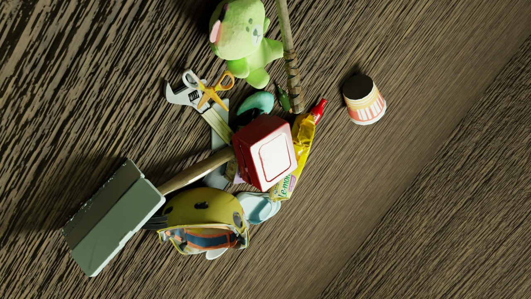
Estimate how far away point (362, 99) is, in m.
1.13
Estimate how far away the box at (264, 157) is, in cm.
92.4
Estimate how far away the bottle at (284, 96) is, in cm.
97.4
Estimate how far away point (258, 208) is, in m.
1.17
